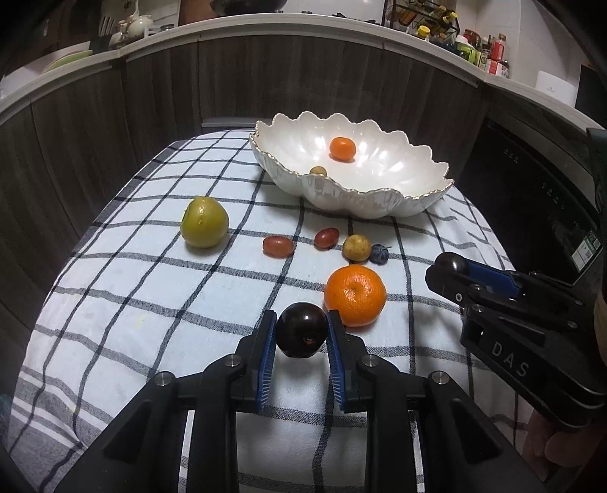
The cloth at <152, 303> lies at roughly 6.6 inches from the camera.
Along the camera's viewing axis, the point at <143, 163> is 32.3 inches out.
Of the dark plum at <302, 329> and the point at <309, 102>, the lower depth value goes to the dark plum at <302, 329>.
